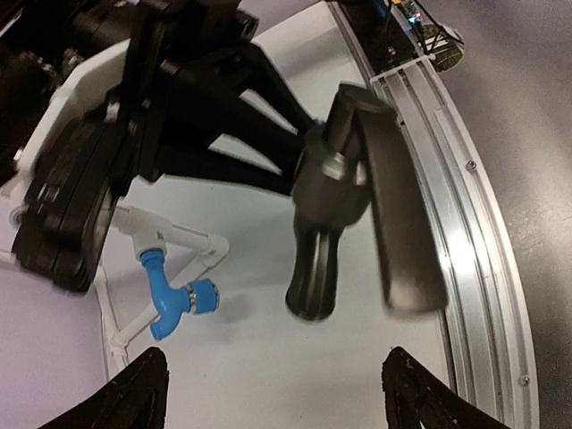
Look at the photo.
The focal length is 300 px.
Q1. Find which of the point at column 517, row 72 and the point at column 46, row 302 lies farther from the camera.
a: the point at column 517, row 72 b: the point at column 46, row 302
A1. b

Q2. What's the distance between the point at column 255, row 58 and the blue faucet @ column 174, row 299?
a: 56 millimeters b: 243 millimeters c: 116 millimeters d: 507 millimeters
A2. b

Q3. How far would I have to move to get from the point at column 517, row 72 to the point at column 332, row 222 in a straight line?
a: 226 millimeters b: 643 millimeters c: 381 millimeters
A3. c

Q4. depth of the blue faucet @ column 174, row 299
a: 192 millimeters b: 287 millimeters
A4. b

